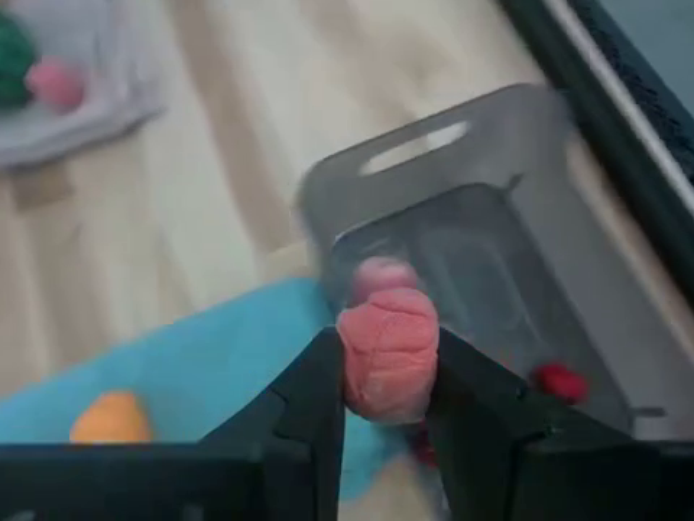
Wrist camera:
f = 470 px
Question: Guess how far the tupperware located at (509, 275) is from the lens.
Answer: About 28.0 centimeters.

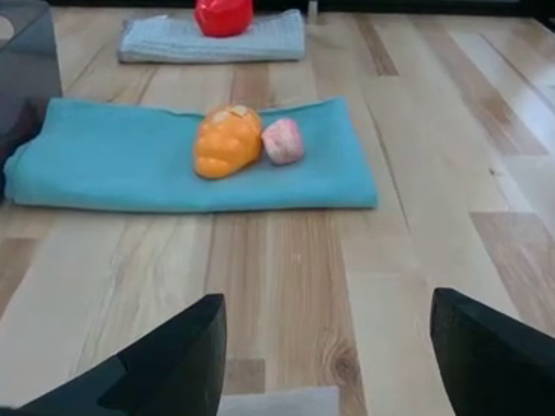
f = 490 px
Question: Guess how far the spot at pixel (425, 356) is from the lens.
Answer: About 23.1 centimeters.

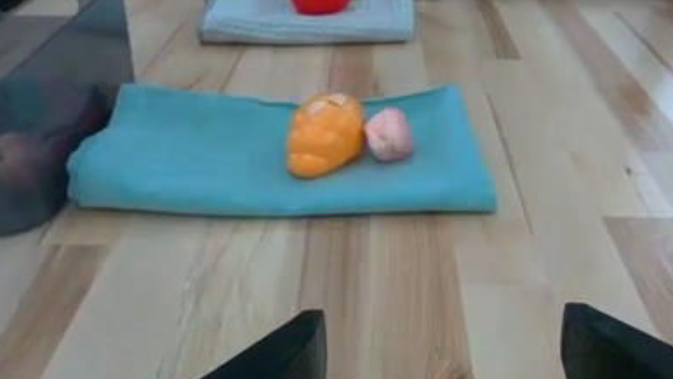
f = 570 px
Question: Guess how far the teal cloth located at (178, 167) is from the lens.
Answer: About 33.3 centimeters.

